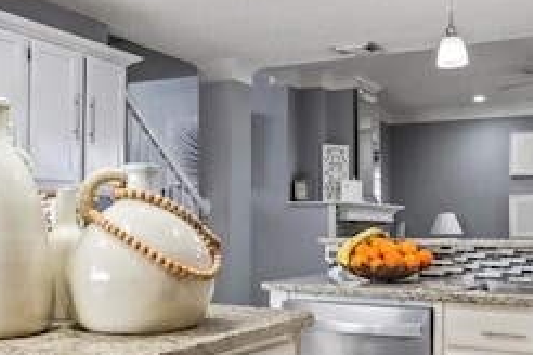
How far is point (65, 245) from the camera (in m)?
1.440
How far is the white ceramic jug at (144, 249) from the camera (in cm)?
130.4
